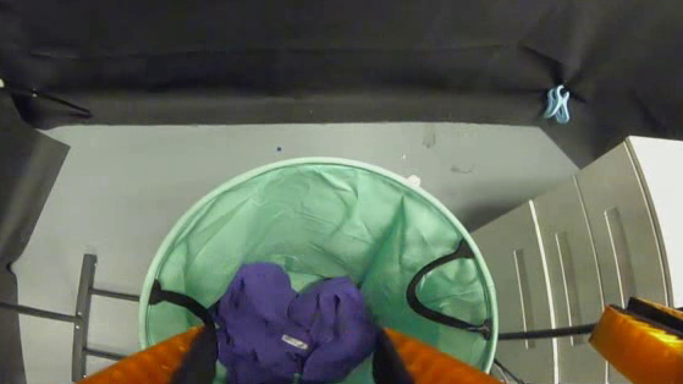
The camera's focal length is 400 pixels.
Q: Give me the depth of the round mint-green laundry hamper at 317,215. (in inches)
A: Approximately 20.6 inches.
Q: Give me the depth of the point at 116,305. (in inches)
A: Approximately 25.0 inches.
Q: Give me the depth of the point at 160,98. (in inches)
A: Approximately 29.3 inches.
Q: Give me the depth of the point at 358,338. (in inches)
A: Approximately 22.0 inches.
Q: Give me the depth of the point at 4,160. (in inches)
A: Approximately 22.4 inches.
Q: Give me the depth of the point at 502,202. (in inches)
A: Approximately 39.2 inches.
